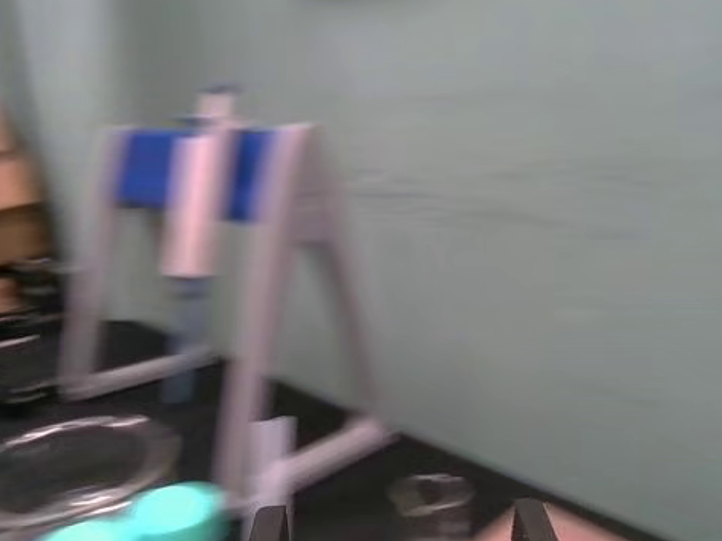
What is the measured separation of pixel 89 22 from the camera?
4.552 feet

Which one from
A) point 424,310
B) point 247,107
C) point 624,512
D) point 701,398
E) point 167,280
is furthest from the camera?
point 167,280

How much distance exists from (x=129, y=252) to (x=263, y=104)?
725 millimetres

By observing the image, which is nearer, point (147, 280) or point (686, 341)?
point (686, 341)

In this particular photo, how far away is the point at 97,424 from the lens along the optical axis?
0.324 meters

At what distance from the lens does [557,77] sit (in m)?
0.661

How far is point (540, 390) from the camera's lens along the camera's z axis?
2.435 feet

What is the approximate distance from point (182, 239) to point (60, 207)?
149.8 centimetres

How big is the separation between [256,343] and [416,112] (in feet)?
1.584

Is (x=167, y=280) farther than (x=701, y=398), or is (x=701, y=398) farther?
(x=167, y=280)

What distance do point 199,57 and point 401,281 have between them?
584mm

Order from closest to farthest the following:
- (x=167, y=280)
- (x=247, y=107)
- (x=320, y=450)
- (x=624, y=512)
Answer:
(x=320, y=450) → (x=624, y=512) → (x=247, y=107) → (x=167, y=280)

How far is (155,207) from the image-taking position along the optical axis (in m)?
0.548

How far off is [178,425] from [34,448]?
25.4cm

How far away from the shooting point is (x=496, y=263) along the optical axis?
754mm

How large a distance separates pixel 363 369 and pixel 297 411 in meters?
0.125

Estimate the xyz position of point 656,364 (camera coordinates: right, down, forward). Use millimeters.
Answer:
(318, 101, 636)

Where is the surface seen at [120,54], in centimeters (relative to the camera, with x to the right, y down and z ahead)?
(-51.4, -46.1, 131.8)

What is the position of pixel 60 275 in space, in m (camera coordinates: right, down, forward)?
(-0.760, 0.014, 1.523)

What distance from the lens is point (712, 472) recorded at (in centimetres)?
61.6

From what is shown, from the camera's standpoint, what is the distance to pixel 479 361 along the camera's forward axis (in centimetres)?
80.0

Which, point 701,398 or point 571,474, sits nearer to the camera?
point 701,398

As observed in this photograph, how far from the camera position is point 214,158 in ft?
1.464
